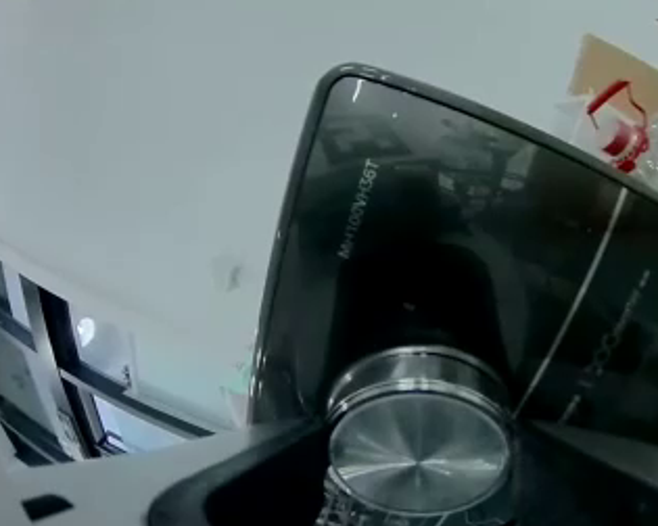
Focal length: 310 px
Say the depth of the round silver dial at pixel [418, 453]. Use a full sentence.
The distance between the lens and the round silver dial at pixel [418, 453] is 8.4 centimeters.
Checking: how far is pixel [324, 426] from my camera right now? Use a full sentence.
From where the picture was taken, pixel [324, 426] is about 8.6 centimeters away.
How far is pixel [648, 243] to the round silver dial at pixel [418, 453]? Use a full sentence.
In the real scene, pixel [648, 243] and the round silver dial at pixel [418, 453] are separated by 9.7 centimeters, point to point.
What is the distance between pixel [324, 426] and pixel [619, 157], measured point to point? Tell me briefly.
The distance from pixel [324, 426] to pixel [619, 157] is 57.2 centimeters.
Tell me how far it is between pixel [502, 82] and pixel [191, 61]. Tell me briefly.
The 3D distance between pixel [502, 82] and pixel [191, 61] comes to 84.2 centimeters.
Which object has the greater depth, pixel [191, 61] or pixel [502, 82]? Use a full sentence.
When pixel [191, 61] and pixel [502, 82] are compared by camera distance, the farther is pixel [191, 61].
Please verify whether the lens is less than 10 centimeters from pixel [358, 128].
Yes
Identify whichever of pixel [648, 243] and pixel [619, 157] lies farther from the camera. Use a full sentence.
From the camera's viewpoint, the farther of pixel [648, 243] and pixel [619, 157] is pixel [619, 157].
